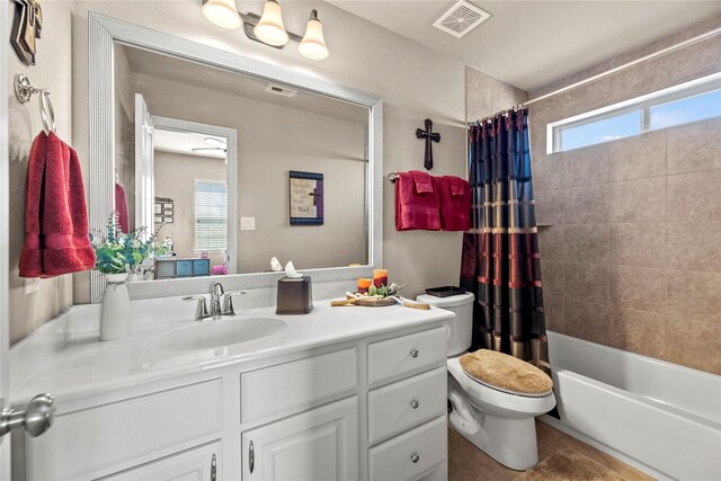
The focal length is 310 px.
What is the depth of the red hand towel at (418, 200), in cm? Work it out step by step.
Edge pixels: (418, 170), (418, 230)
True size ≈ 36.1 cm
Apparent size = 230 - 170 = 60 px
Distance from the camera = focal length * true size / apparent size = 310 * 36.1 / 60 = 186.5 cm
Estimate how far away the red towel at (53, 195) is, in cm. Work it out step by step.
Edge pixels: (52, 131), (52, 277)
True size ≈ 36.7 cm
Apparent size = 277 - 131 = 146 px
Distance from the camera = focal length * true size / apparent size = 310 * 36.7 / 146 = 77.9 cm
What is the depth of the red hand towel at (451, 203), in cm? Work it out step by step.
Edge pixels: (453, 175), (457, 231)
True size ≈ 37.0 cm
Apparent size = sqrt((457 - 453)^2 + (231 - 175)^2) = 56 px
Distance from the camera = focal length * true size / apparent size = 310 * 37.0 / 56 = 204.8 cm
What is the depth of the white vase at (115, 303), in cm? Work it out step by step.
Edge pixels: (115, 274), (115, 340)
True size ≈ 21.4 cm
Apparent size = 340 - 274 = 66 px
Distance from the camera = focal length * true size / apparent size = 310 * 21.4 / 66 = 100.5 cm
